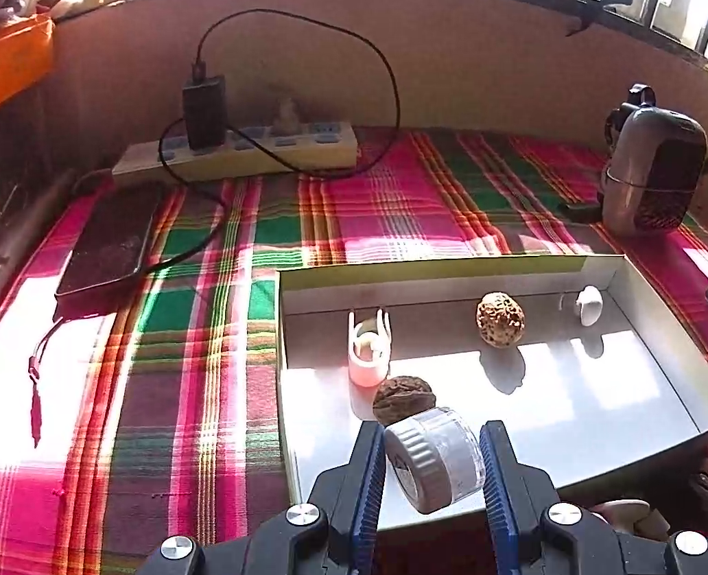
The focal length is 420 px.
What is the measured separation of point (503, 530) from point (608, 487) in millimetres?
134

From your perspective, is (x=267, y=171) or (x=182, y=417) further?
(x=267, y=171)

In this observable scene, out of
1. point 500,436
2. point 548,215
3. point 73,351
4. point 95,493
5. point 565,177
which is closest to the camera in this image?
point 500,436

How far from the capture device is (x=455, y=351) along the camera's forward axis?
23.7 centimetres

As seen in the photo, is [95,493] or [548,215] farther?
[548,215]

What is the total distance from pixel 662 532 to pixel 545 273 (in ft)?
0.595

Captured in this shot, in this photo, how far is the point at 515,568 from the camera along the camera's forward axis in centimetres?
5.9

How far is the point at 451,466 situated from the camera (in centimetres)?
9.6

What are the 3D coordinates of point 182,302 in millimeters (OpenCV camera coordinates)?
(-115, 8, 267)

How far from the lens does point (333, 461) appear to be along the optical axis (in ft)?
0.609

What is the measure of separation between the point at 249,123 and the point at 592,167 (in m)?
0.447

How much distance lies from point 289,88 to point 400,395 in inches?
16.49

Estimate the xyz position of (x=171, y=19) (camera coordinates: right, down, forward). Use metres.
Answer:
(-0.227, -0.312, 0.390)

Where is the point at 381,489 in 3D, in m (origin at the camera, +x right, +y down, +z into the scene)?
(0.005, 0.050, 0.097)

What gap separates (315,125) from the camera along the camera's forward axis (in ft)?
1.454

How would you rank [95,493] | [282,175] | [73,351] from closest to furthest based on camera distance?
[95,493], [73,351], [282,175]

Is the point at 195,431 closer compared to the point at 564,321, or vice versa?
the point at 195,431

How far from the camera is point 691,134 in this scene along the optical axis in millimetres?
282

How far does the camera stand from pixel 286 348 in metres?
0.236

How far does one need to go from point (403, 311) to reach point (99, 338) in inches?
7.93

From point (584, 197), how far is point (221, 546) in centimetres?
47.1

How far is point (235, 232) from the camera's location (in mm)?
328

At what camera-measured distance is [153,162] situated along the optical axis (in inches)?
15.06
